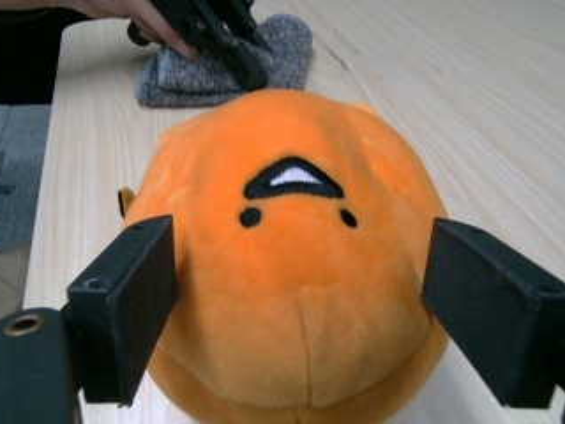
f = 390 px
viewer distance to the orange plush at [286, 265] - 3.3 in.
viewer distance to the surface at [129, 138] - 11.2 in.
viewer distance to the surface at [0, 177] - 48.2 in.
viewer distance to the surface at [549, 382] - 2.7 in.
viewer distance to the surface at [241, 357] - 3.2 in.
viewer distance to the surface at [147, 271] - 2.9 in.
